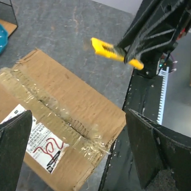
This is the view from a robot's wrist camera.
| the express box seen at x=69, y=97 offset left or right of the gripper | Left 2 centimeters |
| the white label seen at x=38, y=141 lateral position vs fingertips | Left 7 centimeters |
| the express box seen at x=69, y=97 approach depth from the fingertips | 12 centimeters |
